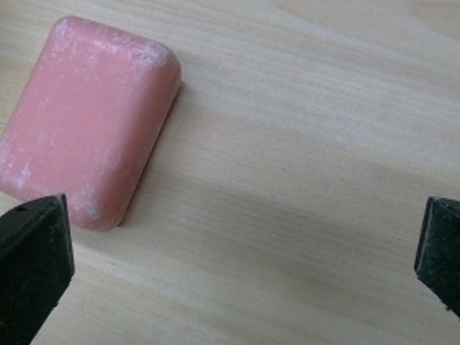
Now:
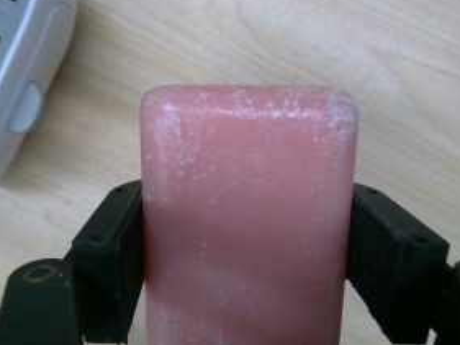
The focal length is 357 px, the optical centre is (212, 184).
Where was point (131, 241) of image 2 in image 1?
on the gripper
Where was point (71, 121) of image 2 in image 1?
out of view
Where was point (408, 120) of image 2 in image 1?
[268, 15]
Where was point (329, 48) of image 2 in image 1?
out of view
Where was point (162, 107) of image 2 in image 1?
moved
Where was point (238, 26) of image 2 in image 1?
out of view
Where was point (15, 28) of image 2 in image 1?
out of view
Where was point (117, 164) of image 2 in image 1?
out of view
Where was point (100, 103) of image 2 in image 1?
out of view
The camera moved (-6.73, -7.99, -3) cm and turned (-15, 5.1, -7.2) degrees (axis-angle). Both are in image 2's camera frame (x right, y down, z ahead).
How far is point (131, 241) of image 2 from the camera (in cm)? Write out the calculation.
Same point in image 1: it moves with the camera, so can't triangulate
Estimated depth ≈ 7.8 cm
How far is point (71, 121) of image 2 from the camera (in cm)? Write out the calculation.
Same point in image 1: out of view, so can't triangulate
Estimated depth ≈ 17.5 cm
